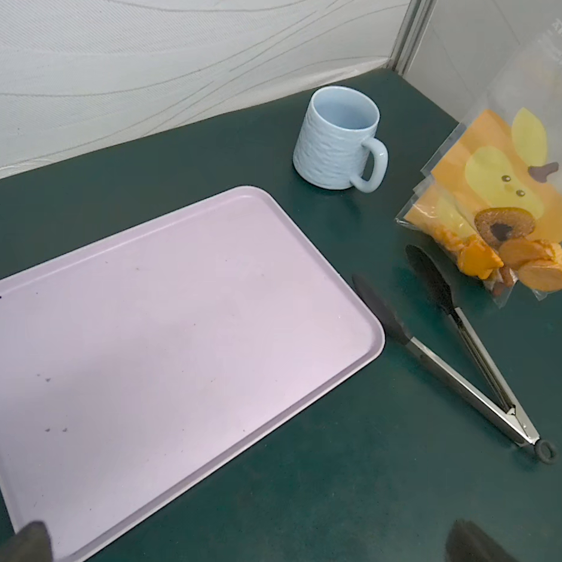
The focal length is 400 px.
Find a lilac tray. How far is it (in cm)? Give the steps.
Location: (144, 352)
Edge pixels: (76, 250), (223, 464)
Apparent size = √((223 - 76)² + (464 - 250)²) = 260 px
Physical size ≈ 27.3 cm
Distance = focal length × physical size / apparent size = 400 × 27.3 / 260 = 42.0 cm
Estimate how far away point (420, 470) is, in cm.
37.3
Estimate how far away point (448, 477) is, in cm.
37.3
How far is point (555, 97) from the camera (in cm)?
41.9
